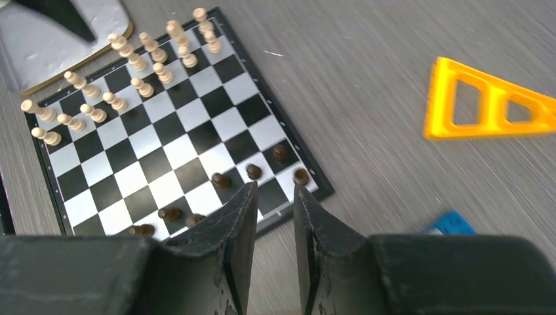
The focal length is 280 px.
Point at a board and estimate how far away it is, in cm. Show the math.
Location: (128, 167)
Edge pixels: (58, 218), (276, 99)
Apparent size = sqrt((276 - 58)^2 + (218 - 99)^2) = 248 px
True size ≈ 27.9 cm
Distance from the camera = focal length * true size / apparent size = 280 * 27.9 / 248 = 31.5 cm
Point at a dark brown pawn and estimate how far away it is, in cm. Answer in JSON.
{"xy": [170, 214], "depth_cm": 28.7}
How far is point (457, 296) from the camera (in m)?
0.030
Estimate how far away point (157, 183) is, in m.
0.312
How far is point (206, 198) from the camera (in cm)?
30.2
